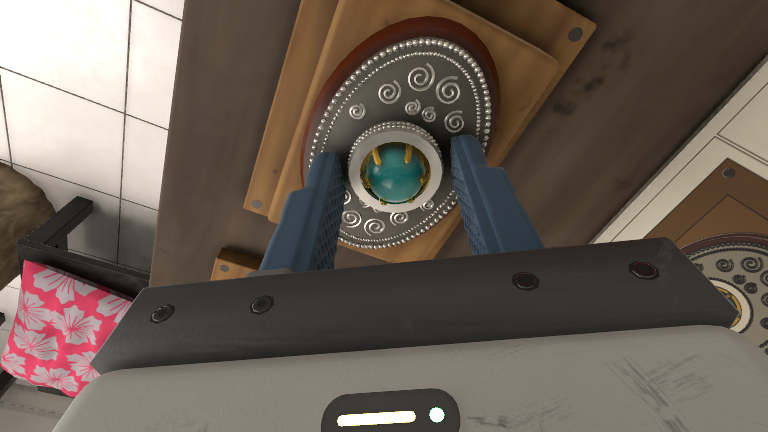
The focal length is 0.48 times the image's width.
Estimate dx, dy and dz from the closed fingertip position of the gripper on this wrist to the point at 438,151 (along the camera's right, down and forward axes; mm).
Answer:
(17, -4, -10)

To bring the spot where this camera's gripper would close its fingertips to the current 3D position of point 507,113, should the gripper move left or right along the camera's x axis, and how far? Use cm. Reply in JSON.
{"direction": "right", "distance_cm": 4.7}

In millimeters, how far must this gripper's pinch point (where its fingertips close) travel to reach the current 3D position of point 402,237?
43

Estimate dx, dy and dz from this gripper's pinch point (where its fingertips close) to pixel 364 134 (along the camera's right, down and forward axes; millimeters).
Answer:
(-13, -11, -11)

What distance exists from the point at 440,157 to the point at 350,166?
0.120 feet

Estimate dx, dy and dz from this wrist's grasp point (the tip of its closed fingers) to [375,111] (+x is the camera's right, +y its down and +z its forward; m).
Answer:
(-0.009, -0.020, -0.010)

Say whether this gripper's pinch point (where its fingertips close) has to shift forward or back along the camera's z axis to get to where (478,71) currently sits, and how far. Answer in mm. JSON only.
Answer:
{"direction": "back", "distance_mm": 20}

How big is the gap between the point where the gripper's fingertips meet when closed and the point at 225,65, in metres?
0.100

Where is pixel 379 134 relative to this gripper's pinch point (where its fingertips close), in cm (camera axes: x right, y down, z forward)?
(-0.7, -0.9, -1.7)

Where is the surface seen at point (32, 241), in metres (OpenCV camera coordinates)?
(-0.932, 0.068, 1.008)

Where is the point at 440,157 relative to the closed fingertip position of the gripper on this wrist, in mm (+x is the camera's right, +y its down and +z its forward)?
(18, -2, -9)

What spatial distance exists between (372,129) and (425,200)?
0.038m

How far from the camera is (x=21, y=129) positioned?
3.477 ft

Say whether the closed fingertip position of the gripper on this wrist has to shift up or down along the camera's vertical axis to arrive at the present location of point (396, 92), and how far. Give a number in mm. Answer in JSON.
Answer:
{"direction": "up", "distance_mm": 26}

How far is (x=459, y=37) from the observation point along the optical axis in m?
0.139

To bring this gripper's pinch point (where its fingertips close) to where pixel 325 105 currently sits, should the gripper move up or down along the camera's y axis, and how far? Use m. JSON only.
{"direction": "up", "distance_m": 0.023}

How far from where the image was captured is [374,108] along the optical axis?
0.152 meters

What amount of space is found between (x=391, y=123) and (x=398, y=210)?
0.038 meters

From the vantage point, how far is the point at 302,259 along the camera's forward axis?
4.12 inches

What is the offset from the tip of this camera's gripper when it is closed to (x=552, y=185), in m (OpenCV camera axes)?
(0.094, 0.004, 0.061)
